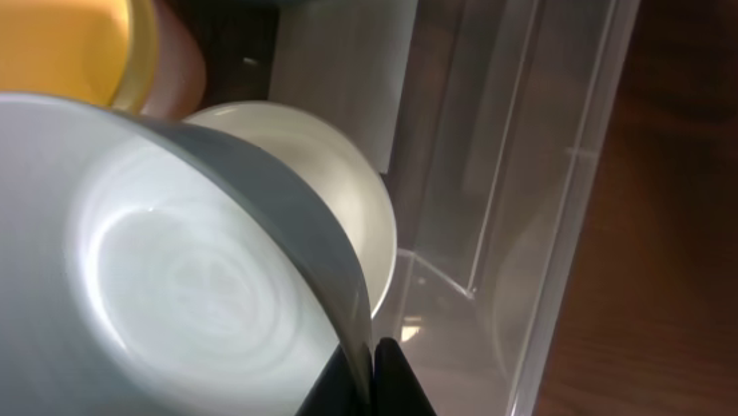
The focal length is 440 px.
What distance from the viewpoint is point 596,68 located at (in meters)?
0.248

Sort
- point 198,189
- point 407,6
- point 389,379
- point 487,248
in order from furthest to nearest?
1. point 487,248
2. point 407,6
3. point 198,189
4. point 389,379

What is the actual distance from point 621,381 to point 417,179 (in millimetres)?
184

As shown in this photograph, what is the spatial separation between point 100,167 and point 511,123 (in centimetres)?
20.6

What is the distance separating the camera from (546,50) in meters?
0.245

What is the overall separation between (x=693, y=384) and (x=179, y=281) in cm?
31.6

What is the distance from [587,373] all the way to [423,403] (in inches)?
10.01

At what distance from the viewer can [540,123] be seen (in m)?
0.250

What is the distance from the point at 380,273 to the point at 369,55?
120 millimetres

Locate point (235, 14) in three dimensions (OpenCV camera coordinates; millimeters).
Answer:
(-71, -103, 230)

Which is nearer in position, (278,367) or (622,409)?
(278,367)

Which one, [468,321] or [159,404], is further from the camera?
[468,321]

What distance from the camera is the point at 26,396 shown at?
12.0 centimetres

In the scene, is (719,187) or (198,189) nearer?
(198,189)

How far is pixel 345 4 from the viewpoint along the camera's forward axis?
0.761ft

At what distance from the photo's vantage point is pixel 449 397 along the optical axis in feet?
0.878

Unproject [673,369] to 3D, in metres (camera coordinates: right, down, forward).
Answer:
(0.193, 0.103, 0.273)

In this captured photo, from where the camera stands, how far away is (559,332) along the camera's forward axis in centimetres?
26.6

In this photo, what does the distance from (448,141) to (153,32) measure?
15.9 centimetres

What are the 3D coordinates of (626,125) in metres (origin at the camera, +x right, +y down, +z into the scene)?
(0.149, -0.048, 0.252)

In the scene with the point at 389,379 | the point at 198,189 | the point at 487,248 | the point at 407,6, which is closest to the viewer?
the point at 389,379

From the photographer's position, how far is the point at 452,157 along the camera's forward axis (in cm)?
24.9

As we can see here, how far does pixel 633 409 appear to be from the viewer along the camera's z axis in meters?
0.276
